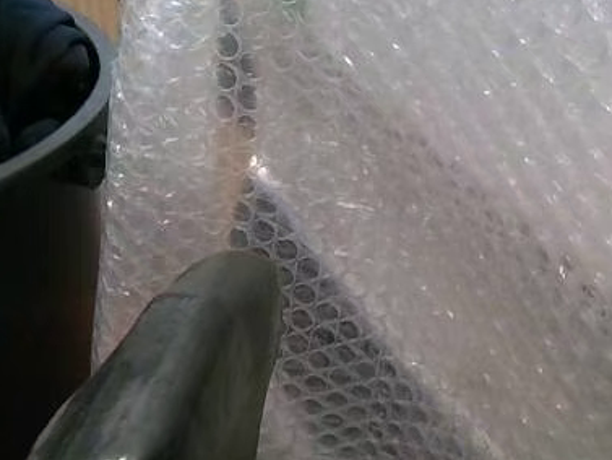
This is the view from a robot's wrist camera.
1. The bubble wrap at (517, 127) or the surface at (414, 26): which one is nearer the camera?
Pretty sure it's the bubble wrap at (517, 127).
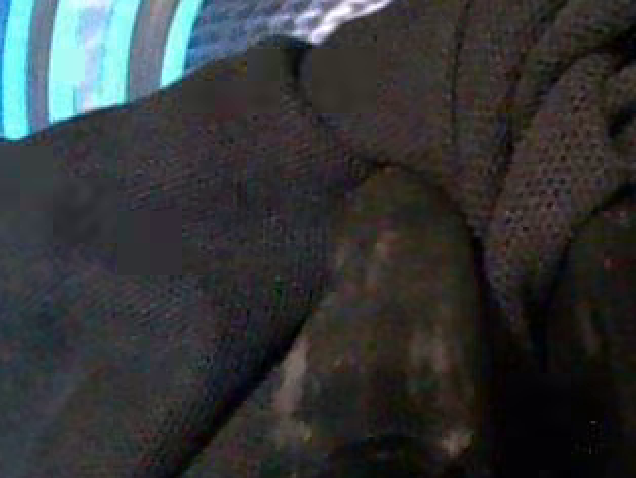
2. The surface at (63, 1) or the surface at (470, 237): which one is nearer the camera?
Pretty sure it's the surface at (470, 237).
